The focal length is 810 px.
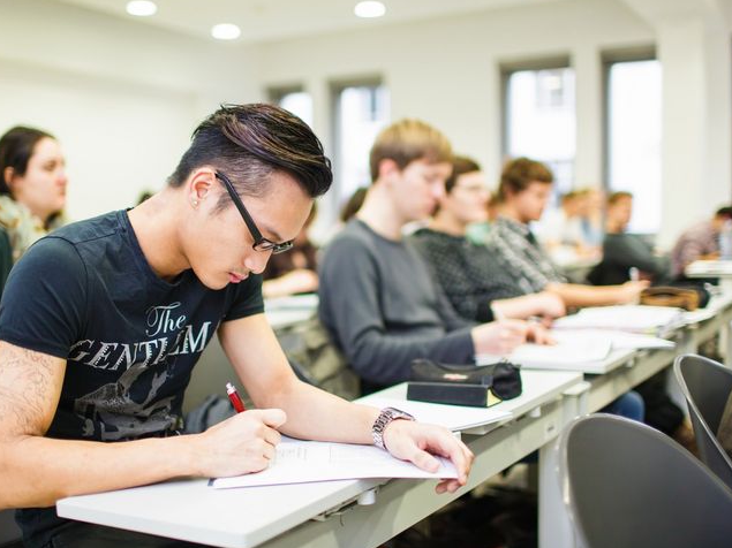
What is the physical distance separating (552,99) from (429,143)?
21.2 feet

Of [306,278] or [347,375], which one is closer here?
[347,375]

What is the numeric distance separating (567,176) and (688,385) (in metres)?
7.21

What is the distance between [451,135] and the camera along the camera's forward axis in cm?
874

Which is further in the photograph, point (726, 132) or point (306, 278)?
point (726, 132)

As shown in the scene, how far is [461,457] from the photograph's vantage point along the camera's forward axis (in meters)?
1.19

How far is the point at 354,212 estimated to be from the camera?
474 centimetres

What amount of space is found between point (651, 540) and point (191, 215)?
843 mm

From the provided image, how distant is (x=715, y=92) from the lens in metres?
7.72

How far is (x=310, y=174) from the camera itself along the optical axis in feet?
4.20

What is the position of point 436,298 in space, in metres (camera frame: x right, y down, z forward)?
(0.23, 0.08, 2.68)

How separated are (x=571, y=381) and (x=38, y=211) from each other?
180 centimetres

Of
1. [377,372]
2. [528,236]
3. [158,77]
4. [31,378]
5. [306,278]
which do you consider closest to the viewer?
[31,378]

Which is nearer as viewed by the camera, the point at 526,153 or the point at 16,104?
the point at 16,104

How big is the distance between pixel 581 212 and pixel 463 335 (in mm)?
6259

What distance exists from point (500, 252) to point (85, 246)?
242 centimetres

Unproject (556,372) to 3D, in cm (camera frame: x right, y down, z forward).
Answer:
(46, 24, 197)

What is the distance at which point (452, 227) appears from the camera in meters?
3.14

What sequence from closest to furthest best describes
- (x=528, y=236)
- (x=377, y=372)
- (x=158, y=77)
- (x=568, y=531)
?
(x=568, y=531) < (x=377, y=372) < (x=528, y=236) < (x=158, y=77)

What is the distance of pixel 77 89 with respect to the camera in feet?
25.0

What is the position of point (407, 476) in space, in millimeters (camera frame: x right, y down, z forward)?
(57, 278, 1114)

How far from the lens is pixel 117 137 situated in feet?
26.4

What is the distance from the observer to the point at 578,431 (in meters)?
1.16
